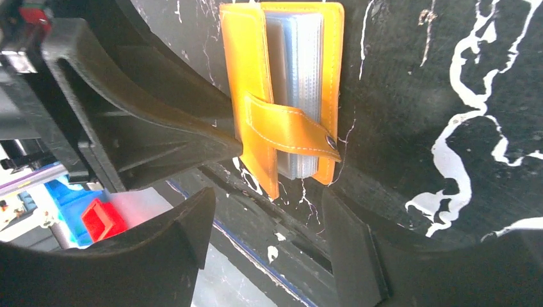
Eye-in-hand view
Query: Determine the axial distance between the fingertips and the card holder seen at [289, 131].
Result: 12 mm
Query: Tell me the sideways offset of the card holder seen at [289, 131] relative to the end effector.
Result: right 10 mm
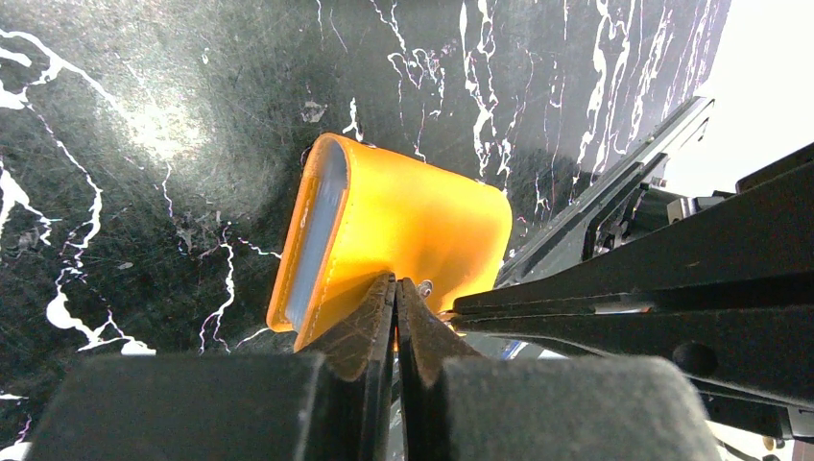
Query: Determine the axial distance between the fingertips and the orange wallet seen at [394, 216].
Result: 12 mm
